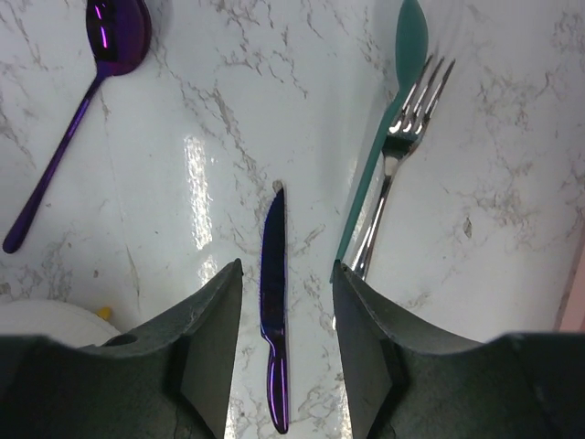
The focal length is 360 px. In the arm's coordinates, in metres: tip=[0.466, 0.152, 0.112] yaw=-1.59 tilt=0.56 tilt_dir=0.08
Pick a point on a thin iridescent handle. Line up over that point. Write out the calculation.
Thin iridescent handle: pixel (15, 238)
Going straight down, the gripper lands at: (295, 208)
Gap right in the image ≈ -0.207 m
Gap up in the image ≈ -0.025 m
Image right, in the arm's axes = (cos(yaw), sin(yaw)) = (cos(-1.59), sin(-1.59)) = (-0.019, -1.000)
Image up, in the arm's axes = (-sin(yaw), cos(yaw)) = (1.000, -0.019)
Move = gap right × image right + gap up × image up = -0.207 × (-0.019, -1.000) + (-0.025) × (1.000, -0.019) = (-0.021, 0.207) m
New position = tip + move = (0.466, 0.152) + (-0.021, 0.207) = (0.445, 0.359) m
Distance to move = √((-0.021)² + 0.207²) = 0.208 m
Lined up already (within 0.02 m)? 0.208 ≥ 0.02, so no
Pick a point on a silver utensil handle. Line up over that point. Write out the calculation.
Silver utensil handle: pixel (364, 261)
Going straight down, the gripper lands at: (295, 208)
Gap right in the image ≈ 0.048 m
Gap up in the image ≈ -0.037 m
Image right, in the arm's axes = (cos(yaw), sin(yaw)) = (cos(-1.59), sin(-1.59)) = (-0.019, -1.000)
Image up, in the arm's axes = (-sin(yaw), cos(yaw)) = (1.000, -0.019)
Move = gap right × image right + gap up × image up = 0.048 × (-0.019, -1.000) + (-0.037) × (1.000, -0.019) = (-0.038, -0.047) m
New position = tip + move = (0.466, 0.152) + (-0.038, -0.047) = (0.428, 0.105) m
Distance to move = √((-0.038)² + (-0.047)²) = 0.060 m
Lined up already (within 0.02 m)? 0.060 ≥ 0.02, so no
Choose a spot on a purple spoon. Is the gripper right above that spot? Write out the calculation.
Purple spoon: pixel (119, 25)
Going straight down, the gripper lands at: (295, 208)
Gap right in the image ≈ -0.092 m
Gap up in the image ≈ 0.106 m
Image right, in the arm's axes = (cos(yaw), sin(yaw)) = (cos(-1.59), sin(-1.59)) = (-0.019, -1.000)
Image up, in the arm's axes = (-sin(yaw), cos(yaw)) = (1.000, -0.019)
Move = gap right × image right + gap up × image up = -0.092 × (-0.019, -1.000) + 0.106 × (1.000, -0.019) = (0.108, 0.090) m
New position = tip + move = (0.466, 0.152) + (0.108, 0.090) = (0.574, 0.242) m
Distance to move = √(0.108² + 0.090²) = 0.141 m
Lined up (within 0.02 m)? 0.141 ≥ 0.02, so no
